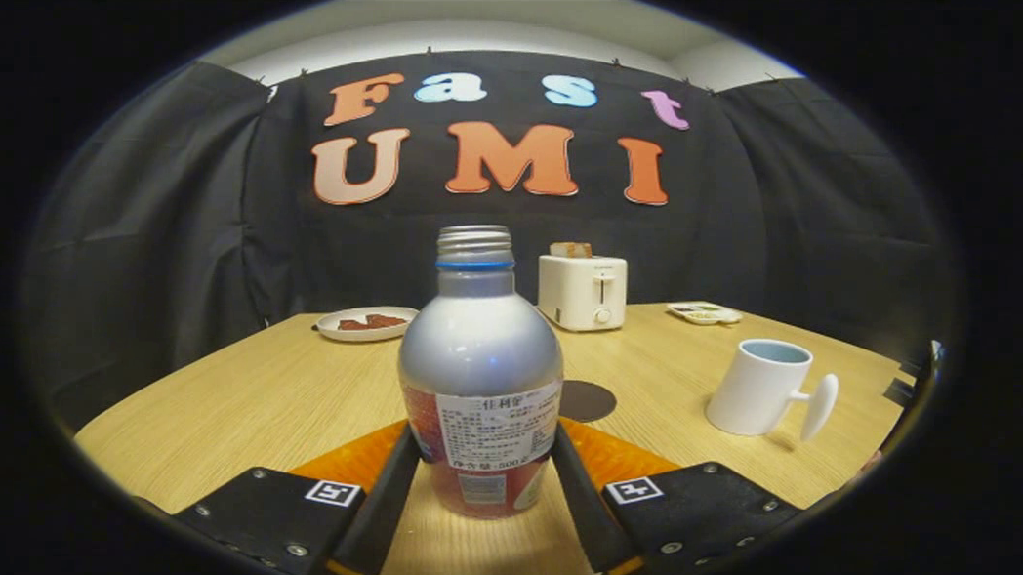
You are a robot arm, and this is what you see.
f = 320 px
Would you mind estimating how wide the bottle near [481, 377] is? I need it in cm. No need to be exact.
Approximately 6 centimetres.
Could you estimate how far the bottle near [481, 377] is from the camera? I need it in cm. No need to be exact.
That's 9 centimetres.
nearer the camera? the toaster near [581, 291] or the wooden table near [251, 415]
The wooden table is in front.
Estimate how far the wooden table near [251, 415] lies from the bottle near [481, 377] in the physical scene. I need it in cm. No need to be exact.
About 27 centimetres apart.
